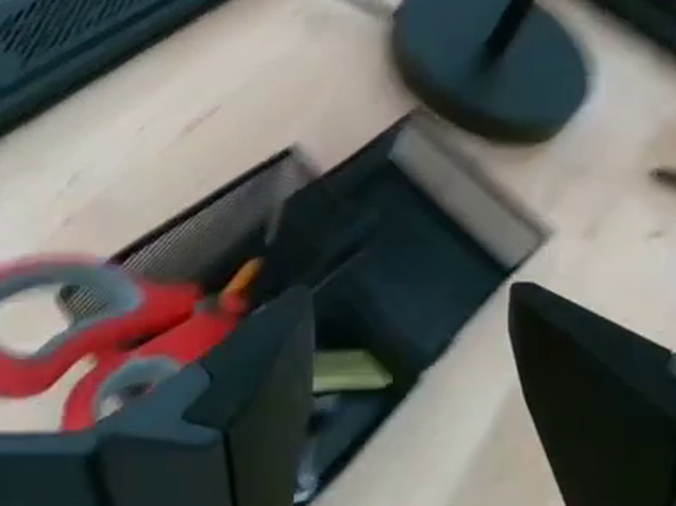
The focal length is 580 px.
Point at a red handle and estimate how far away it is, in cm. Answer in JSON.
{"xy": [156, 305], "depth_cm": 19.8}
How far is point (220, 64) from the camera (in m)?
0.378
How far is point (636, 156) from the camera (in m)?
0.425
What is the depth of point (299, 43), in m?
0.406
